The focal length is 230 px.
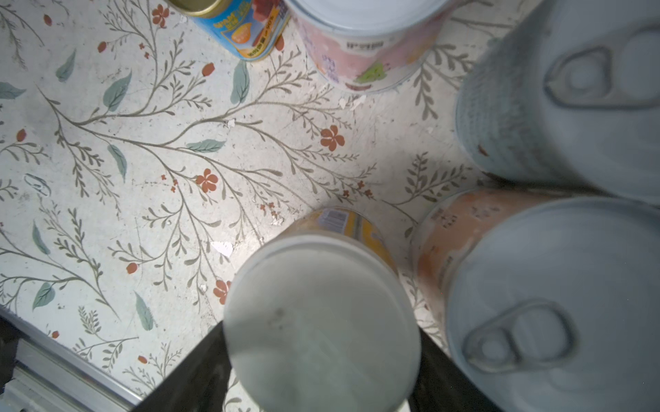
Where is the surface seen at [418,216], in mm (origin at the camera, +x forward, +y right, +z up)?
(134, 58, -9)

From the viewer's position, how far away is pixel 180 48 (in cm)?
15.0

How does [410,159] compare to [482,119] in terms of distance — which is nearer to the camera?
[482,119]

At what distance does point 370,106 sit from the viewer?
133 millimetres

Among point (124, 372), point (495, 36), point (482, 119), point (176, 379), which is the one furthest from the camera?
point (124, 372)

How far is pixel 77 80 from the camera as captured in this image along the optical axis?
16.7 centimetres

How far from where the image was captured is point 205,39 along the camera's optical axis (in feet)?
0.481

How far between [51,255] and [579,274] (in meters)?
0.322

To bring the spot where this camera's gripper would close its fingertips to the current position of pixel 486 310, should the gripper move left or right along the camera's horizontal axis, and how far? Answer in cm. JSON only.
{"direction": "right", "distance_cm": 5.7}

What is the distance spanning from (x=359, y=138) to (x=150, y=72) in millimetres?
146

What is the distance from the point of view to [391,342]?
6.7 cm

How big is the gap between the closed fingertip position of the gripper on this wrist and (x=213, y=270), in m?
0.100

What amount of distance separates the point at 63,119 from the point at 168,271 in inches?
5.24

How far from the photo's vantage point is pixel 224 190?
0.155 m

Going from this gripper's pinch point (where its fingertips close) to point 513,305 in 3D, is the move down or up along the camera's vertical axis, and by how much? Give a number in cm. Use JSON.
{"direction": "up", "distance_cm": 1.8}

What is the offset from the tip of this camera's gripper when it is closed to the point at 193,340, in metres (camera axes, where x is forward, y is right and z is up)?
(0.078, -0.091, -0.047)

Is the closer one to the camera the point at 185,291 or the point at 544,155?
the point at 544,155

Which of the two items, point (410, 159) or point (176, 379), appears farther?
point (410, 159)

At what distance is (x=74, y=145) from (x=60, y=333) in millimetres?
151

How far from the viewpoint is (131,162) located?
0.166 metres

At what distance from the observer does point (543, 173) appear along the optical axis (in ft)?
0.262

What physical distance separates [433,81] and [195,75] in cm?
14.5

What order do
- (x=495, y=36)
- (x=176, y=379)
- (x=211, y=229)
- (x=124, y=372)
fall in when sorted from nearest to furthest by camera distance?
(x=176, y=379)
(x=495, y=36)
(x=211, y=229)
(x=124, y=372)

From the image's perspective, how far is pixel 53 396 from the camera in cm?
20.8

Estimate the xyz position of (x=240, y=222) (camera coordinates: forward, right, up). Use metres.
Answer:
(0.155, -0.052, -0.014)

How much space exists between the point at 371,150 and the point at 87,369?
0.285 metres

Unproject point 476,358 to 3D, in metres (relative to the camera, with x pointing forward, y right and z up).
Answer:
(0.079, 0.054, -0.050)
